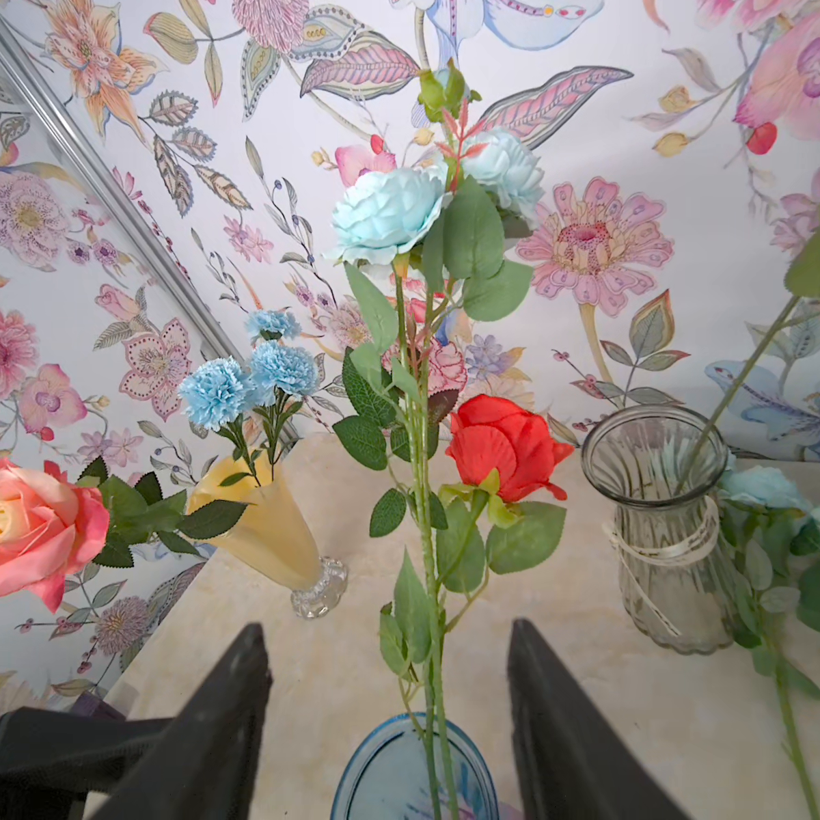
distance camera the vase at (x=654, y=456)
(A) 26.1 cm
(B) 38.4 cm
B
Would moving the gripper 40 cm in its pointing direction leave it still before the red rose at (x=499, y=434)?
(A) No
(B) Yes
A
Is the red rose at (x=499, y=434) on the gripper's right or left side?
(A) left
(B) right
B
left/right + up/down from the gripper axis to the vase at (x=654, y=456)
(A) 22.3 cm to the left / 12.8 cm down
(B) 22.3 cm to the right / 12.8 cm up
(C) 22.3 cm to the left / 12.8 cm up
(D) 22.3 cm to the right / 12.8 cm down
D
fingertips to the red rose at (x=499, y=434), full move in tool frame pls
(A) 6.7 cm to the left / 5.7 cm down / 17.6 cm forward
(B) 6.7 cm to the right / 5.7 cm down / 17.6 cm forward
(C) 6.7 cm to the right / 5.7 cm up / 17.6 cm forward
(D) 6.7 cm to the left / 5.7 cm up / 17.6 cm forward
B
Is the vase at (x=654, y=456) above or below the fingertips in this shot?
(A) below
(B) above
B
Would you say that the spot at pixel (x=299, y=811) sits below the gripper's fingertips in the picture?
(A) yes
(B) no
A
